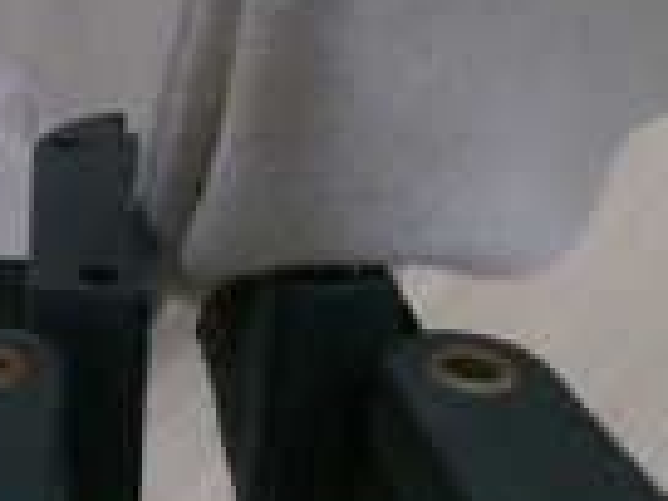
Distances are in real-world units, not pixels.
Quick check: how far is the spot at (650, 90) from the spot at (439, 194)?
2.0 cm.
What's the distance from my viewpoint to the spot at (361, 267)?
9.6 cm.
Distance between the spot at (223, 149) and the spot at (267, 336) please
1.6 cm.
